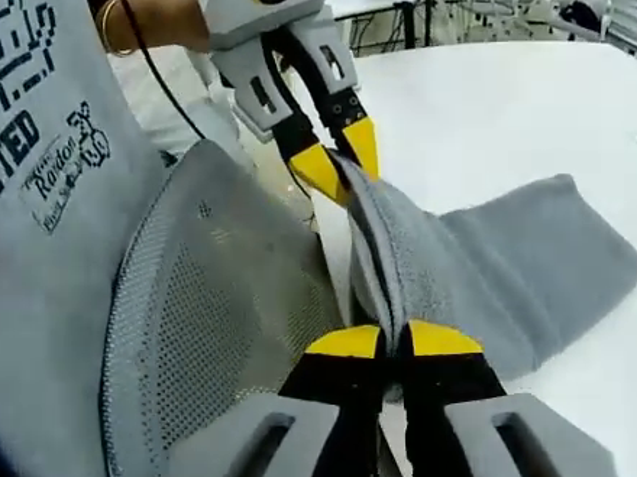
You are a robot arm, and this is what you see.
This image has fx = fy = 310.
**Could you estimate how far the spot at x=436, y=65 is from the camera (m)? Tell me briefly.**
It's roughly 0.552 metres from the lens.

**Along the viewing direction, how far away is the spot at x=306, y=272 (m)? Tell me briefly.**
Estimated at 0.307 metres.

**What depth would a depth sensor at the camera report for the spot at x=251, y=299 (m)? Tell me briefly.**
The spot at x=251, y=299 sits about 0.251 metres away.

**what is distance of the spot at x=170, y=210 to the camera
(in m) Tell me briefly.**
Roughly 0.208 metres.

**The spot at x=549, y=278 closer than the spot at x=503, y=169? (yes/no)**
Yes.

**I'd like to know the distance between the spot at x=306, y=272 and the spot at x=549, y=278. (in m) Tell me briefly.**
Straight line: 0.236 metres.

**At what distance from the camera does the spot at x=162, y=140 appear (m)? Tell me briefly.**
It's 0.887 metres away.

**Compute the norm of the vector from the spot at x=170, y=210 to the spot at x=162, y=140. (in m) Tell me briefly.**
Close to 0.844 metres.

